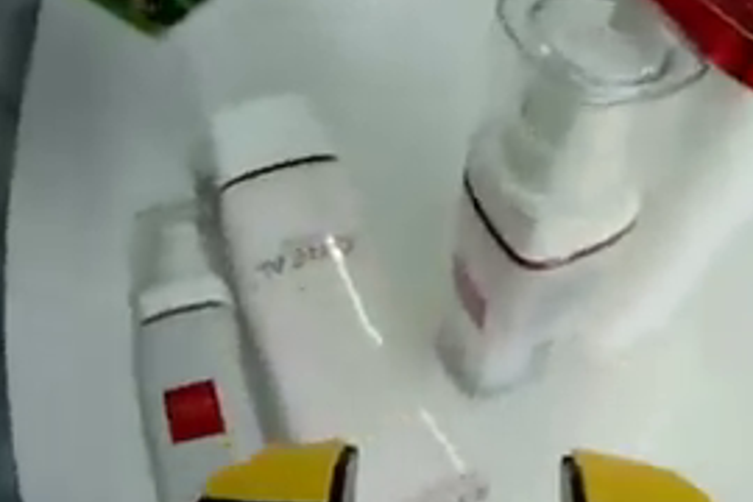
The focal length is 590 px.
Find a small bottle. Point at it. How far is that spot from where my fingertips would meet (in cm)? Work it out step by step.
Where the fingertips would meet: at (514, 422), depth ≈ 12.8 cm
Small bottle: at (550, 188), depth ≈ 9.6 cm
Forward = object depth − fingertip depth = 9.6 − 12.8 = -3.2 cm
Right of the fingertips ≈ 0.3 cm
Down from the fingertips ≈ -5.4 cm
Total distance = √(forward² + right² + down²) = √((-3.2)² + 0.3² + (-5.4)²) = 6.3 cm
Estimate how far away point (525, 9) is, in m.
0.09
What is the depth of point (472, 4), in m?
0.29
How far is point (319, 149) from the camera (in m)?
0.18
